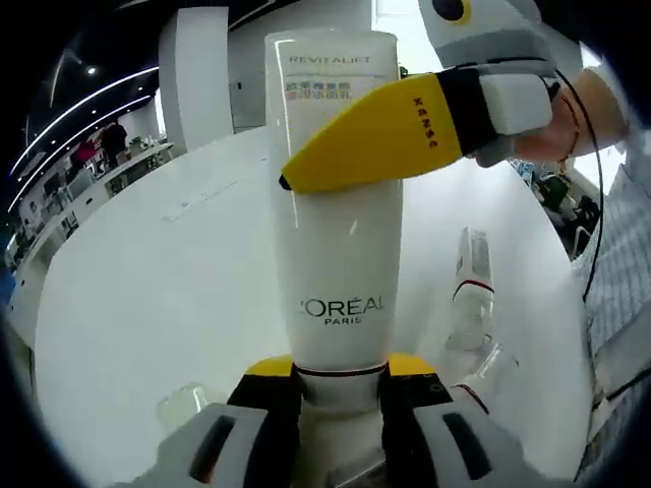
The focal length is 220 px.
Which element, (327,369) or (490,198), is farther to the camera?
(490,198)

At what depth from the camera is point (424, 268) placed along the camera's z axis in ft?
0.583

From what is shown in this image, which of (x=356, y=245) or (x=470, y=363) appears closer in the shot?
(x=356, y=245)

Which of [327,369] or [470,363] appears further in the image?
[470,363]

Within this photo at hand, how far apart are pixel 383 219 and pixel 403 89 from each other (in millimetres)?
40

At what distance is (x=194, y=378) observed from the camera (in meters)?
0.103

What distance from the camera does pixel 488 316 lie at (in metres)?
0.111

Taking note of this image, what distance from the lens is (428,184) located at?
318 millimetres

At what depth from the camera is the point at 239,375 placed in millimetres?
110

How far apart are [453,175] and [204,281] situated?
44.8 cm

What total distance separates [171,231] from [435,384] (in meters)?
0.318

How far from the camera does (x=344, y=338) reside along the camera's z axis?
0.243 feet

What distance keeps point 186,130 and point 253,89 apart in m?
1.110

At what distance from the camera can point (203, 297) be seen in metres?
0.154

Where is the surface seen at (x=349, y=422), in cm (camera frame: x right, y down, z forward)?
(0.8, 9.1, 9.2)

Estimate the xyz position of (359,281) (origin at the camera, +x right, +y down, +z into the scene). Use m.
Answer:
(0.008, 0.008, 0.067)

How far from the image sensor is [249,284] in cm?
16.6
